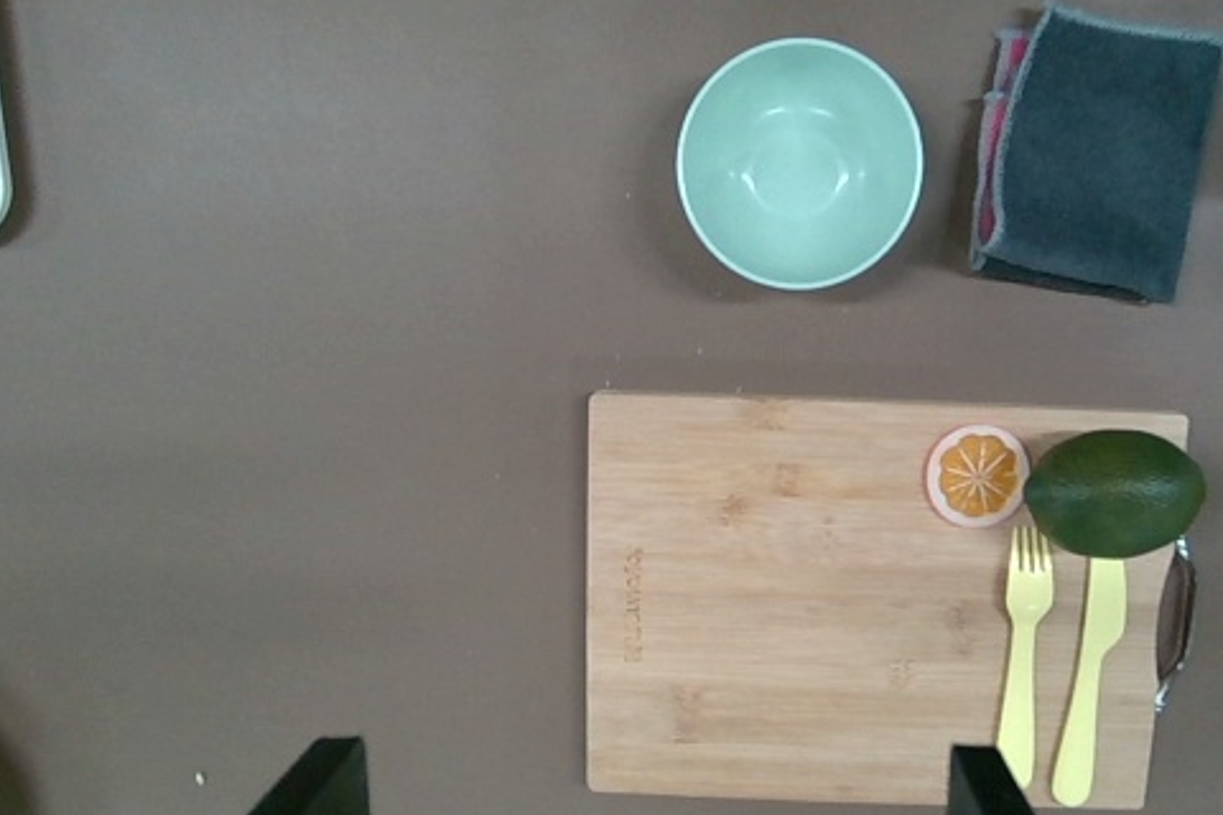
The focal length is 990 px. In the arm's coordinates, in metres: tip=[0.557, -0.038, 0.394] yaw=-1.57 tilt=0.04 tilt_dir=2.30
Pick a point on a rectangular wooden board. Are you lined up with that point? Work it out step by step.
Rectangular wooden board: at (867, 597)
Spot straight below the gripper: (724, 419)
Offset right in the picture: about 0.080 m
Offset up in the picture: about -0.103 m
Picture right, in the arm's axes = (cos(yaw), sin(yaw)) = (cos(-1.57), sin(-1.57)) = (0.001, -1.000)
Picture up, in the arm's axes = (-sin(yaw), cos(yaw)) = (1.000, 0.001)
Move = offset right * picture right + offset up * picture up = 0.080 * (0.001, -1.000) + (-0.103) * (1.000, 0.001) = (-0.103, -0.080) m
Target = tip + move = (0.557, -0.038) + (-0.103, -0.080) = (0.454, -0.118) m
Length of the move = sqrt((-0.103)^2 + (-0.080)^2) = 0.130 m
Lined up (within 0.02 m)? 0.130 >= 0.02, so no
